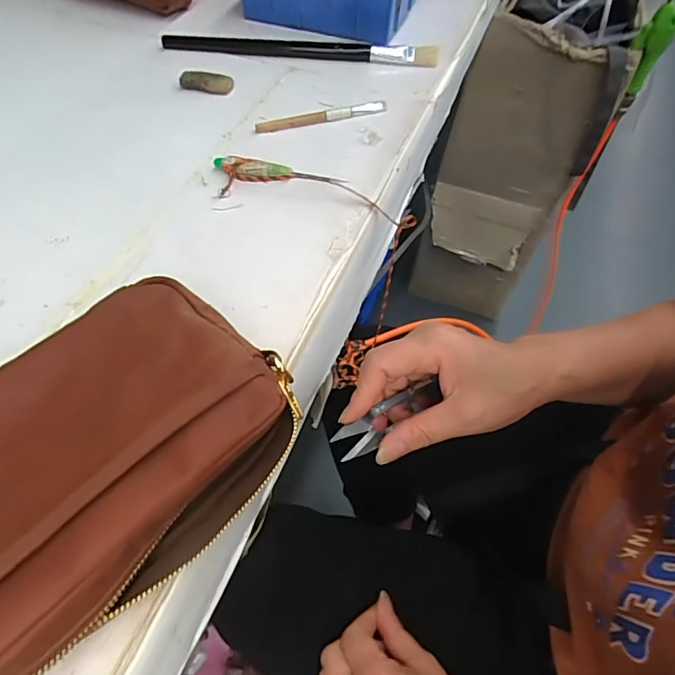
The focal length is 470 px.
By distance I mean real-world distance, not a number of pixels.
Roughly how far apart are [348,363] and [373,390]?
223 mm

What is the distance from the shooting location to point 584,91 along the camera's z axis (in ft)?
2.481

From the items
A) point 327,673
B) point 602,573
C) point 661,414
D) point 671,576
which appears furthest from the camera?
point 327,673

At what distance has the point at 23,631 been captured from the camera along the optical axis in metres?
0.176

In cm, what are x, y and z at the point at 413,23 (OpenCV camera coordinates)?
(9.7, -40.1, 60.2)

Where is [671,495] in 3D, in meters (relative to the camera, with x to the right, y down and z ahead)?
(0.186, 0.088, 0.262)

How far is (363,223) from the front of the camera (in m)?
0.378

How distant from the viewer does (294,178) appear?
39.0cm

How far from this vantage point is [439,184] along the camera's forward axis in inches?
39.05

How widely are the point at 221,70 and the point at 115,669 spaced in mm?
522

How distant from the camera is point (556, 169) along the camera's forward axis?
2.920 feet

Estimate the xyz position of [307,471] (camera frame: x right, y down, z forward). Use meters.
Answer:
(-0.059, 0.260, 0.914)

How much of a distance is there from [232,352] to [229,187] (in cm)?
20.8

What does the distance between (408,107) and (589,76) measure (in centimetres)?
45.3

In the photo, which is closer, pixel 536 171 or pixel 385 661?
pixel 385 661

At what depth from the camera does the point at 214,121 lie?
0.496 meters

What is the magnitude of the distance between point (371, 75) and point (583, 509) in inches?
18.30

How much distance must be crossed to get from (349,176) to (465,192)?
66.0 cm

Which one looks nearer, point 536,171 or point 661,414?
point 661,414

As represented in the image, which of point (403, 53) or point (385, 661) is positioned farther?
point (403, 53)

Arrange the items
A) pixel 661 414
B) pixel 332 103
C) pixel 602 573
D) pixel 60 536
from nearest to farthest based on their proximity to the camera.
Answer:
pixel 60 536
pixel 602 573
pixel 661 414
pixel 332 103

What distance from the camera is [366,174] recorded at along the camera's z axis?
41.2 centimetres

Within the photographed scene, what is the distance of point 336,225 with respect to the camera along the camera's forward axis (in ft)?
1.232
